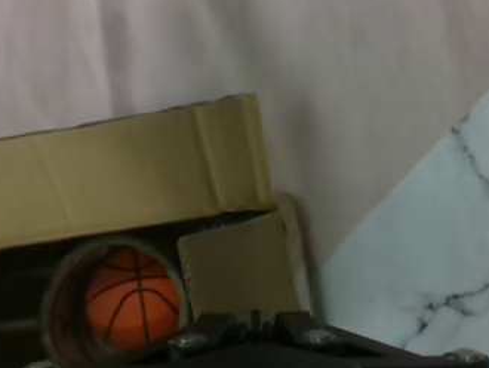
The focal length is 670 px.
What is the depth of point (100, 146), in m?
0.27
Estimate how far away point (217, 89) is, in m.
0.43
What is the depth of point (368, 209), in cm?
42.7
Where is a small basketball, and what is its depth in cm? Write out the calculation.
Pixel: (132, 300)
Endpoints: (86, 312), (172, 282)
Size in the image = √((172 - 86)² + (312 - 282)²) = 91 px
Actual size ≈ 5.4 cm
Distance from the camera = focal length × actual size / size in the image = 670 × 5.4 / 91 = 39.8 cm
